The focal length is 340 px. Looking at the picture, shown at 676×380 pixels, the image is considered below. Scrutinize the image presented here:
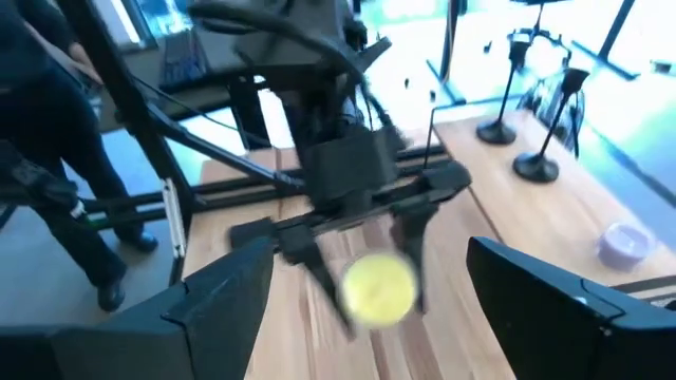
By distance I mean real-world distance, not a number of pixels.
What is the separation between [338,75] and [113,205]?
733 mm

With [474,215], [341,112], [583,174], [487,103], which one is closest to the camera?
[341,112]

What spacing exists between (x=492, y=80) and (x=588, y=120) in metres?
0.749

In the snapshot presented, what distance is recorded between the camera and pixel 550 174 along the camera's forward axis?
0.539 metres

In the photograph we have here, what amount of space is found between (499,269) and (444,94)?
107.82 inches

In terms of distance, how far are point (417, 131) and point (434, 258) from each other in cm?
37.8

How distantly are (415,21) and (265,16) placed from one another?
12.719ft

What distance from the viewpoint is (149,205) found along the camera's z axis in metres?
0.767

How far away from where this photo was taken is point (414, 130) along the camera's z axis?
0.889m

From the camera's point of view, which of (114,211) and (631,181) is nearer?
(114,211)

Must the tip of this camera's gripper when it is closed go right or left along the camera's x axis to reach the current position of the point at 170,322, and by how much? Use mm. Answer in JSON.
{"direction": "left", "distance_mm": 40}

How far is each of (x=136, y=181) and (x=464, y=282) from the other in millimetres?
2200

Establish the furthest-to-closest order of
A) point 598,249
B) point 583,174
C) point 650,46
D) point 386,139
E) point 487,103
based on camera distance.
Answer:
point 650,46, point 487,103, point 583,174, point 598,249, point 386,139

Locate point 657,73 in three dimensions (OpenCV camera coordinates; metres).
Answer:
(2.448, -0.917, 2.646)

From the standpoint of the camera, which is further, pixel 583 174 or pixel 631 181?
pixel 631 181

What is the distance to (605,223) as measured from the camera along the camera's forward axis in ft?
1.564

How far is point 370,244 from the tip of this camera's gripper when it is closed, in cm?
55.8

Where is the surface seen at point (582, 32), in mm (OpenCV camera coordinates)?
(2264, -1508, 3214)

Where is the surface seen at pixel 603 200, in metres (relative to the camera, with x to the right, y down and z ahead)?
(0.388, 0.014, 0.507)

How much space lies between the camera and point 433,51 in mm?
3156

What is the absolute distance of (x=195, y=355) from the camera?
0.061 m

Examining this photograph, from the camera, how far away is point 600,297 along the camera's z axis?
66 millimetres

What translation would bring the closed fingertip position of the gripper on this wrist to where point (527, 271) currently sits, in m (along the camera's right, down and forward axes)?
(0.032, 0.000, -0.031)

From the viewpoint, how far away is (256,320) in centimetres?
9.1

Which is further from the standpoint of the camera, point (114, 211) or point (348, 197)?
point (114, 211)

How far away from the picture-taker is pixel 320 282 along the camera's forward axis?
0.246 m

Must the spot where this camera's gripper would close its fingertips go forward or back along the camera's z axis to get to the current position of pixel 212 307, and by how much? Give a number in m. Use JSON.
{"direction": "back", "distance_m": 0.043}
